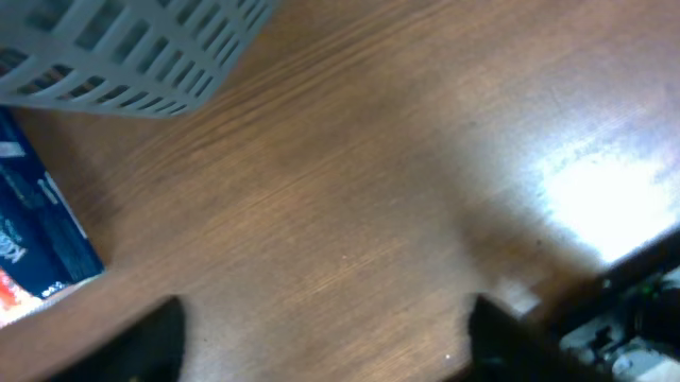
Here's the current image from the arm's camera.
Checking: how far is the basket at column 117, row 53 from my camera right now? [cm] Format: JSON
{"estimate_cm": 16}
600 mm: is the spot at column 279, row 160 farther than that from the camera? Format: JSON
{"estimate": false}
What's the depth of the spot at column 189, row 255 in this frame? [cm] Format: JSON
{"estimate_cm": 34}
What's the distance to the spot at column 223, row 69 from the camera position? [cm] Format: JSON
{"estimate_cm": 29}
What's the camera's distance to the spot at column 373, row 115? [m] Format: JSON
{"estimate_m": 0.33}
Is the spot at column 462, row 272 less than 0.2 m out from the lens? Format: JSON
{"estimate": false}
